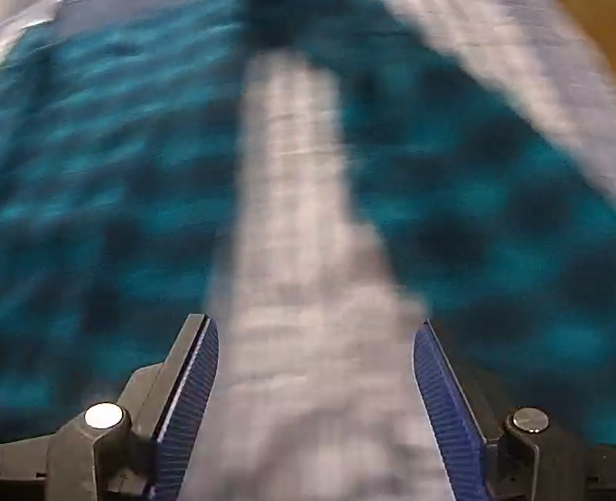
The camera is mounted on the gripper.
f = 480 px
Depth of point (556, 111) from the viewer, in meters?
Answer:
0.262 m
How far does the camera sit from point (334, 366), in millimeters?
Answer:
213 mm
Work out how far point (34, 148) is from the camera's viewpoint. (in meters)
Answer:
0.361 m
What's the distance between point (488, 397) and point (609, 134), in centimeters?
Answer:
23.8 cm
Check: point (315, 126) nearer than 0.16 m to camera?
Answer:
no
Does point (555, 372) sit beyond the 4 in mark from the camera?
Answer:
yes
